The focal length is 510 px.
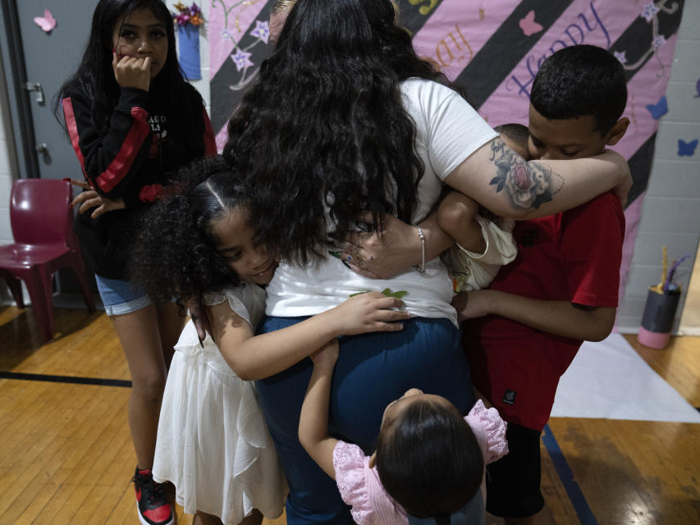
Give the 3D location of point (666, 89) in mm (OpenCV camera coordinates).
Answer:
(1857, -1013, 3054)

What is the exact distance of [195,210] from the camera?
1.07 meters

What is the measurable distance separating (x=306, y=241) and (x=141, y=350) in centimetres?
99

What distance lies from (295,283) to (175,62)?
1083 mm

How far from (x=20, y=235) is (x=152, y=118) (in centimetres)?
217

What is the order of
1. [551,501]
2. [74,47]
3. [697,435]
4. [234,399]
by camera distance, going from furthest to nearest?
[74,47] > [697,435] > [551,501] > [234,399]

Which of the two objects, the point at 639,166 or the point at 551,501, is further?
the point at 639,166

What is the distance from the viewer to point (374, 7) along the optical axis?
90 centimetres

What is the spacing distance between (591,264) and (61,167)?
3341 mm

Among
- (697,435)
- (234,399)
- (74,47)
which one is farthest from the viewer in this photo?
(74,47)

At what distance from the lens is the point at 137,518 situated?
5.94 ft

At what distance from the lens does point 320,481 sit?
112 centimetres

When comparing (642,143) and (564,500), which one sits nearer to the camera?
(564,500)

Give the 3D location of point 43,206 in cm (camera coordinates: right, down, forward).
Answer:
(-191, -35, 317)

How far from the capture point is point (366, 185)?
0.89 metres

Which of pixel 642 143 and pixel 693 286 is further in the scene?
pixel 693 286

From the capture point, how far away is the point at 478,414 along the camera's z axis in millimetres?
1029

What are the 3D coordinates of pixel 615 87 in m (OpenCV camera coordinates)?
(0.52, -0.34, 1.02)

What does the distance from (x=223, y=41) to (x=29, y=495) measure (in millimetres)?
2535

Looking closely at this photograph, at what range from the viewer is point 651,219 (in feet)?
10.7

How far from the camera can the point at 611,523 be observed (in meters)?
1.90

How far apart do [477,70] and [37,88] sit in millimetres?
2721

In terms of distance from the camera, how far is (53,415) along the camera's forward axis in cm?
234
